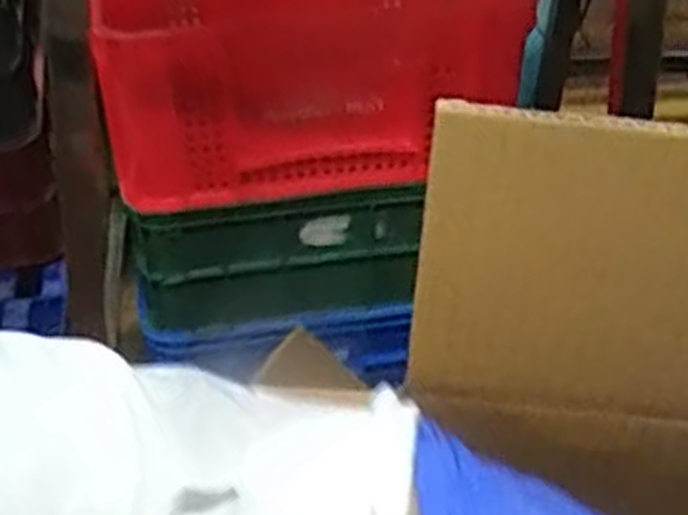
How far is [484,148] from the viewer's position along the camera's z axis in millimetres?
299

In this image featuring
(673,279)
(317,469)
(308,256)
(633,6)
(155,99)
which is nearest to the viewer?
(317,469)

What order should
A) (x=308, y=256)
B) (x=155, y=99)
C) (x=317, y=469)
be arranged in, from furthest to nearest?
(x=308, y=256)
(x=155, y=99)
(x=317, y=469)

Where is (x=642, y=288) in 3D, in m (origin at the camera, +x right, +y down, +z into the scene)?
(0.098, 0.010, 0.334)

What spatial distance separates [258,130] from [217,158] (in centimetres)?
6.3

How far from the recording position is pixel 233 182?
50.50 inches

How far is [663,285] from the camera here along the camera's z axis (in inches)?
13.10

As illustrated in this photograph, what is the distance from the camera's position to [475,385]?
37.0 centimetres

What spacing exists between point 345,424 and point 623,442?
6.01 inches

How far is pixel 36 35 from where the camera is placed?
1465 mm

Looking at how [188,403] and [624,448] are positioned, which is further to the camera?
[624,448]

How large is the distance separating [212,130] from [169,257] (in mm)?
244

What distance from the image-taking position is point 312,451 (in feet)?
0.875

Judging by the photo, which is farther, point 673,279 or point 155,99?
point 155,99

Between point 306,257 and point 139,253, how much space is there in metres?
0.225

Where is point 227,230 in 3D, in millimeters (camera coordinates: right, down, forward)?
(-153, -35, 1357)

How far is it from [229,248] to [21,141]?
0.410 meters

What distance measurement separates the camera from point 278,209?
4.382 ft

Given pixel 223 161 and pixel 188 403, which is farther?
pixel 223 161

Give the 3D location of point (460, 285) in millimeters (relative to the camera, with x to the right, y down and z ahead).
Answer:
(39, 9, 339)

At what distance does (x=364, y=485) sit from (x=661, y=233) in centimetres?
12.8

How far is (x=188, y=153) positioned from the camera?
1.228m

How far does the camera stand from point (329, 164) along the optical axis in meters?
1.302
